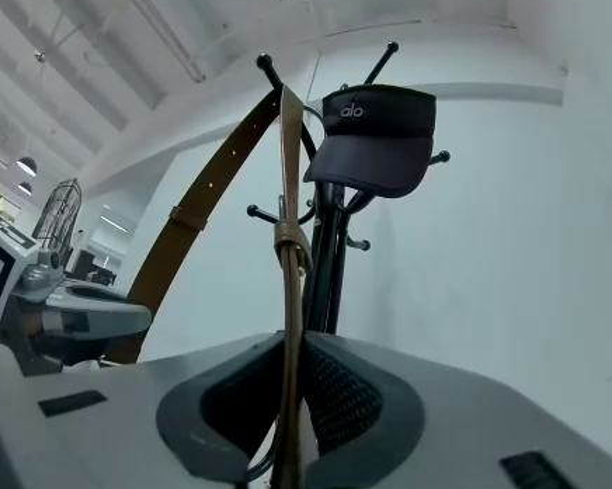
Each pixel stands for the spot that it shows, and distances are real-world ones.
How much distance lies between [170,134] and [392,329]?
6.870 feet

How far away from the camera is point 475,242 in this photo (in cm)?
48.2

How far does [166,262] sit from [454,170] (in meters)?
0.766

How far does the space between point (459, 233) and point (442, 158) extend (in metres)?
0.273

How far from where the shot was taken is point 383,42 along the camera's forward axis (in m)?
0.989

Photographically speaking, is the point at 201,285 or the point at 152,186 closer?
the point at 201,285

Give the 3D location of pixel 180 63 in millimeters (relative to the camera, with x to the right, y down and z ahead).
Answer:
(-1434, -2058, 1703)

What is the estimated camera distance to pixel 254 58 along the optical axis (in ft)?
5.307

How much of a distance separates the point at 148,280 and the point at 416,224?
608mm

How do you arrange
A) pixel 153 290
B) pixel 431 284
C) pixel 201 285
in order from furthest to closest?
pixel 201 285, pixel 431 284, pixel 153 290

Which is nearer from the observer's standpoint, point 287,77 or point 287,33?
point 287,77

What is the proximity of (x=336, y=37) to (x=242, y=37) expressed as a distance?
1.028 m

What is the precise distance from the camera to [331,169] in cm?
21.8

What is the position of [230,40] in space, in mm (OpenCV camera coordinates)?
(-755, -2093, 1540)

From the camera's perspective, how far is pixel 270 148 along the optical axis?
929 mm

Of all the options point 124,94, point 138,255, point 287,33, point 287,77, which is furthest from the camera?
point 124,94

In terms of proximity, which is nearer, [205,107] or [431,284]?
[431,284]

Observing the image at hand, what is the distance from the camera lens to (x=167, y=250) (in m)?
0.181

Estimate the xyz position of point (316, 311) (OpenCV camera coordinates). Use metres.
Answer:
(0.013, 0.081, 0.254)

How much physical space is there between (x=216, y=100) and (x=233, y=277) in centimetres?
158.9

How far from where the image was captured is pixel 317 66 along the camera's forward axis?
1086 millimetres

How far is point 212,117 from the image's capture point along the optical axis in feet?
4.221

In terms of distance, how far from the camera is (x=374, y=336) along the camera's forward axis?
1.591ft
